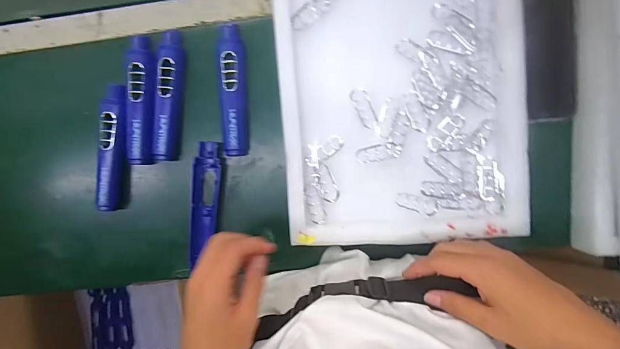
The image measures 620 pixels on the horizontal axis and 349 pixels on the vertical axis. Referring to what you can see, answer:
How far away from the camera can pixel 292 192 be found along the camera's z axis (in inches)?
16.77

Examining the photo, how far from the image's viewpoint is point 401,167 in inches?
17.21

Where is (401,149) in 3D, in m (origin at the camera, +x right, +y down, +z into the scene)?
(0.114, -0.032, 0.435)

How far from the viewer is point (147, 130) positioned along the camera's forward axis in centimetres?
44.5

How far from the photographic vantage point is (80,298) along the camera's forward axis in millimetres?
909

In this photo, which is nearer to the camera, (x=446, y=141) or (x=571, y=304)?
(x=571, y=304)

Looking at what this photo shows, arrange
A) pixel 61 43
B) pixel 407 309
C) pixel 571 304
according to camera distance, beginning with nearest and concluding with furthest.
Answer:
1. pixel 571 304
2. pixel 407 309
3. pixel 61 43

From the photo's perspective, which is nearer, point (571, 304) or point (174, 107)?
point (571, 304)

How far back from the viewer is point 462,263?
31.8 centimetres

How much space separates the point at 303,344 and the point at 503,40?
40.8 cm

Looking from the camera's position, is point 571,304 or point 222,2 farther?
point 222,2

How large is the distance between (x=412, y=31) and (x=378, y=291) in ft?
1.015

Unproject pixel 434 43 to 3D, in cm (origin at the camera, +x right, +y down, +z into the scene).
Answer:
(15.1, -16.0, 42.6)

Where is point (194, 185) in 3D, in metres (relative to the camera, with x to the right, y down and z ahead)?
(-0.158, 0.015, 0.452)

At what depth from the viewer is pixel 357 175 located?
0.440 metres

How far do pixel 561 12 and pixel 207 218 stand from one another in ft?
1.741

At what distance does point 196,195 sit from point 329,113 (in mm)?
210

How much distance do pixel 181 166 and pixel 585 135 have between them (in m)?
0.516

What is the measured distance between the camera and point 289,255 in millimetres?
467

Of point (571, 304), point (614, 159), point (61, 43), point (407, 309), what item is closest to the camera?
point (571, 304)

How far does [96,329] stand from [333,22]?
102.4 centimetres

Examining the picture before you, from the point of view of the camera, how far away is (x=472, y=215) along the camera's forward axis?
441 millimetres

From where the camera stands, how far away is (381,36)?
42.9cm
